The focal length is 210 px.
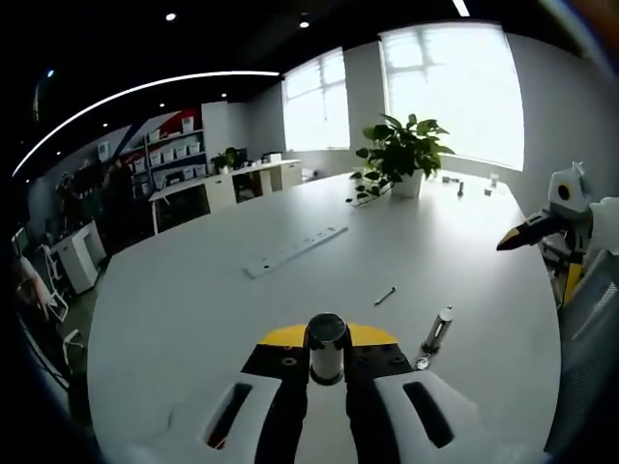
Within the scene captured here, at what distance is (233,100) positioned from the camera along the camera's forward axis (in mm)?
4190

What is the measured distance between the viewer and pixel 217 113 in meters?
3.987

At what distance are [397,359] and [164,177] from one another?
5162 mm

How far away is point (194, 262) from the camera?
0.448m

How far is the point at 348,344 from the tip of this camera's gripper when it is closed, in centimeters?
2.3

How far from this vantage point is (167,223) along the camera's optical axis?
9.859ft

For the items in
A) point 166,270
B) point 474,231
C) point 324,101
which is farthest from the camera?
point 324,101

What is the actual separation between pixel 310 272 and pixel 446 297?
25.6 centimetres

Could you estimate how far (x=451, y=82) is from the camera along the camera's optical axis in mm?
1492

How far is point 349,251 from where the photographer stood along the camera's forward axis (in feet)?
1.484

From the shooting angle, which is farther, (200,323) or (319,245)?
(319,245)

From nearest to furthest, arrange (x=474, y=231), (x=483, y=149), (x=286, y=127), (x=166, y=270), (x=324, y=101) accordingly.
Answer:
(x=166, y=270) < (x=474, y=231) < (x=483, y=149) < (x=324, y=101) < (x=286, y=127)

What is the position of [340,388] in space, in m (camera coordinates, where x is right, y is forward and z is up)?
(0.021, 0.182, -0.170)

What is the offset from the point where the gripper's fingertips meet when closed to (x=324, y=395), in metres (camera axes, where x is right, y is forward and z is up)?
(-0.001, 0.059, -0.117)

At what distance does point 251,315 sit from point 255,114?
215.05 inches

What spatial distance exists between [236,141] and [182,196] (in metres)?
2.143

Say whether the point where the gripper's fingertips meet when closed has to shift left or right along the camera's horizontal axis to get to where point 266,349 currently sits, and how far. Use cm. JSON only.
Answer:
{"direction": "left", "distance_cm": 2.9}

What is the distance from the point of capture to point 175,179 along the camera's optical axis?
369.0 cm

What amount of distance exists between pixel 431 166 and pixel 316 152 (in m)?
3.072

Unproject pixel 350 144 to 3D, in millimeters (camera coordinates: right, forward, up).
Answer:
(416, 2794, 1350)

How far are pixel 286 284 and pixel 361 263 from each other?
15.5 cm

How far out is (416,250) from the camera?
43.1 cm

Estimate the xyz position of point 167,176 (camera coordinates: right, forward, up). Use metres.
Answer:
(-3.517, 3.541, 1.358)

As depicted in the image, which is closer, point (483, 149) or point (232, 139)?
point (483, 149)

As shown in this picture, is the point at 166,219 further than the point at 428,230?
Yes

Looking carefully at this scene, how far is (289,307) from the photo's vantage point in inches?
12.16

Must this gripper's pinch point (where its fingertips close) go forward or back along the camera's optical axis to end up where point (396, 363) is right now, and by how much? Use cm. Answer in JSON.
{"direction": "back", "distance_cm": 4.7}
